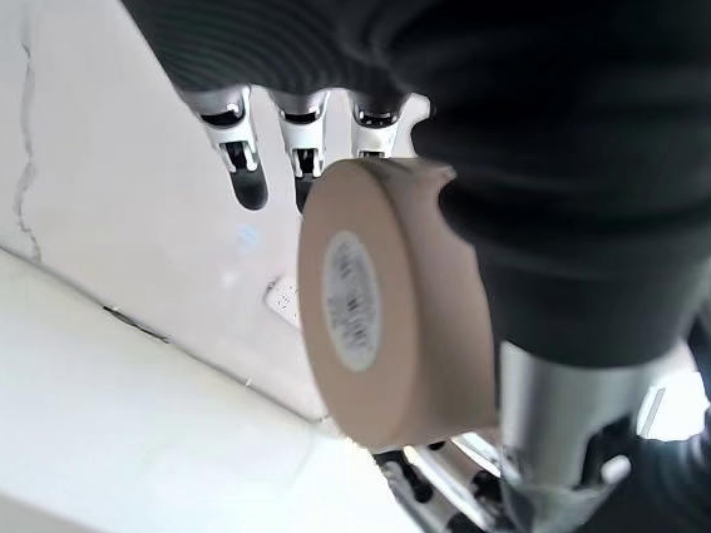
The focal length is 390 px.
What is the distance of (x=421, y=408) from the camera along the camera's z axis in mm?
103

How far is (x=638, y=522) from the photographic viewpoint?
0.379 ft

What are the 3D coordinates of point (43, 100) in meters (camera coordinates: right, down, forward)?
(-0.460, -0.243, 0.599)

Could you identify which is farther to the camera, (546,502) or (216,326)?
(216,326)

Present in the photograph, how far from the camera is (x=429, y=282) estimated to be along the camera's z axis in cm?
9.1

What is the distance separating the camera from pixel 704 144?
0.149 feet

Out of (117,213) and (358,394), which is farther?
(117,213)

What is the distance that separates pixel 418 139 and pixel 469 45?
18mm

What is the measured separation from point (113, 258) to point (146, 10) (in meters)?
0.669

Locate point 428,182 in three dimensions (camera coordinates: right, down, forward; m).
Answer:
(0.018, -0.021, 0.101)

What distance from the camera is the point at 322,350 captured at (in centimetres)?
14.3

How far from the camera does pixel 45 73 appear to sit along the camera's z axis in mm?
601

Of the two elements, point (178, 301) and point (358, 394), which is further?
point (178, 301)

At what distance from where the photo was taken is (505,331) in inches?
2.69

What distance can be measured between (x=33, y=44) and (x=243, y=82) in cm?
73.8

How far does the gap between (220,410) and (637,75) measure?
0.681 m

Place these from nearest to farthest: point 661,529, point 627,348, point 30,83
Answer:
point 627,348, point 661,529, point 30,83

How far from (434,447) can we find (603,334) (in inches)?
4.38

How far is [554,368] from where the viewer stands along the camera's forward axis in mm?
66

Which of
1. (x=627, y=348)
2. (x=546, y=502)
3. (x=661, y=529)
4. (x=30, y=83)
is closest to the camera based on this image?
(x=627, y=348)

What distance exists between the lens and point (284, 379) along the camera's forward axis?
0.745 m

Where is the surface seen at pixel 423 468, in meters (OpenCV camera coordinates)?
(0.028, 0.084, 0.158)

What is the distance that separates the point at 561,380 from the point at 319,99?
0.349 ft
